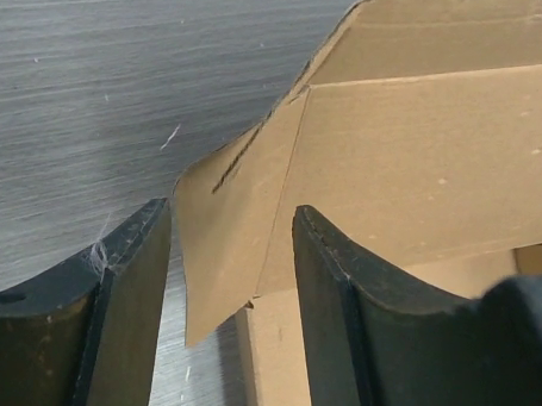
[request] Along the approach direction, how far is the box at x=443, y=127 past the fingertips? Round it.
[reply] about 0.05 meters
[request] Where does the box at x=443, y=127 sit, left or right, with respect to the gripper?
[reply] right
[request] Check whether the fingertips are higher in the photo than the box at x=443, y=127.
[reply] no
